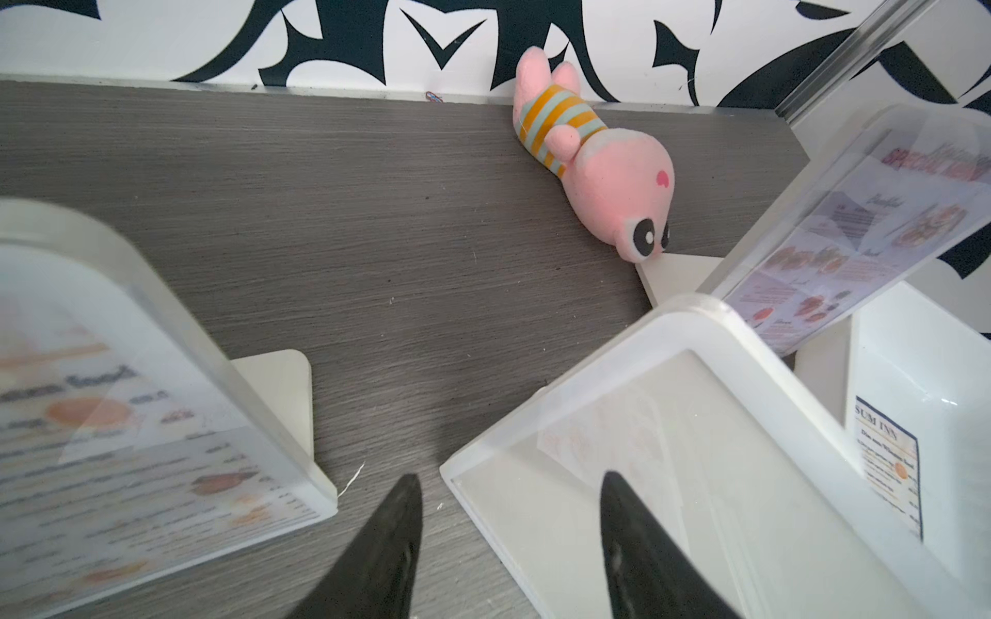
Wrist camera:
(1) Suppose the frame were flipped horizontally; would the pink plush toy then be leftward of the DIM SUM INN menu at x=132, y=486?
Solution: Yes.
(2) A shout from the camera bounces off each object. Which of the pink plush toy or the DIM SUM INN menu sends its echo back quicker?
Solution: The DIM SUM INN menu.
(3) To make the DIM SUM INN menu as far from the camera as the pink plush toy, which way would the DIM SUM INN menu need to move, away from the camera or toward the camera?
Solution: Away from the camera.
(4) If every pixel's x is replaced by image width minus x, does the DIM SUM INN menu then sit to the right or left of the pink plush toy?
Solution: Right.
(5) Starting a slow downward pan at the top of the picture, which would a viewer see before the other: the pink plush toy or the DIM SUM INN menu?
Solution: The pink plush toy.
